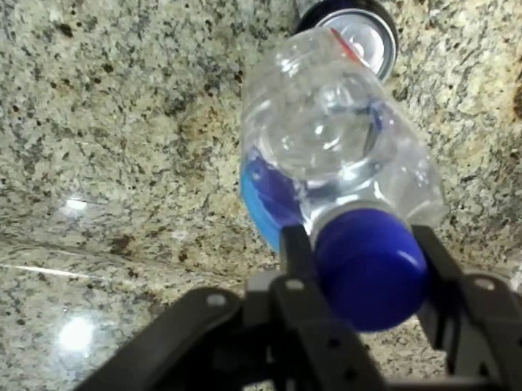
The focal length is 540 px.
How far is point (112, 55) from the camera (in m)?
0.435
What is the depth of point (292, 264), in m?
0.143
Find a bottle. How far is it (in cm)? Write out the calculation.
Location: (340, 177)
Opposite edges: (264, 236), (411, 133)
Size in the image = √((411 - 264)² + (236 - 133)²) = 179 px
True size ≈ 6.3 cm
Depth = focal length × true size / size in the image = 540 × 6.3 / 179 = 19.0 cm
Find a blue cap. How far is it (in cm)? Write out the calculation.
Location: (373, 268)
Opposite edges: (342, 213), (398, 324)
Size in the image = √((398 - 342)² + (324 - 213)²) = 124 px
True size ≈ 3.5 cm
Depth = focal length × true size / size in the image = 540 × 3.5 / 124 = 15.2 cm
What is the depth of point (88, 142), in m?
0.475
